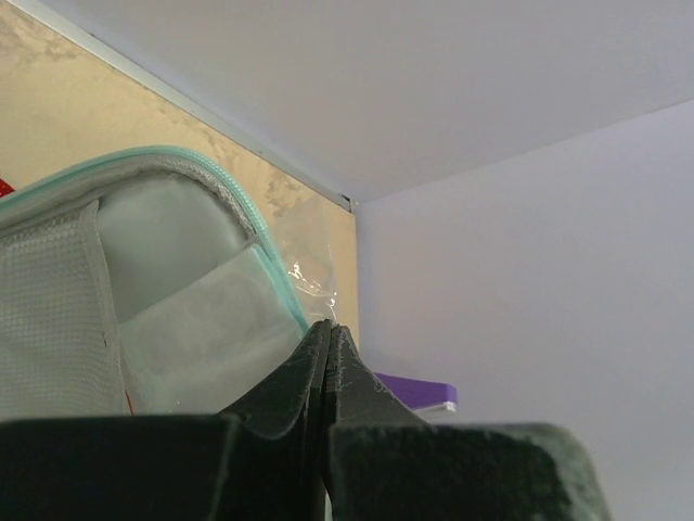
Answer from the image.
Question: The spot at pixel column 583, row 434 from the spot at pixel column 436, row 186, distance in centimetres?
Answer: 47.8 cm

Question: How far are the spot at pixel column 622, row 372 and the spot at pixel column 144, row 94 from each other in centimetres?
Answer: 71.6 cm

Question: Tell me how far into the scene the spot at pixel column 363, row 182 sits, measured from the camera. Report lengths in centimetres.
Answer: 81.0 cm

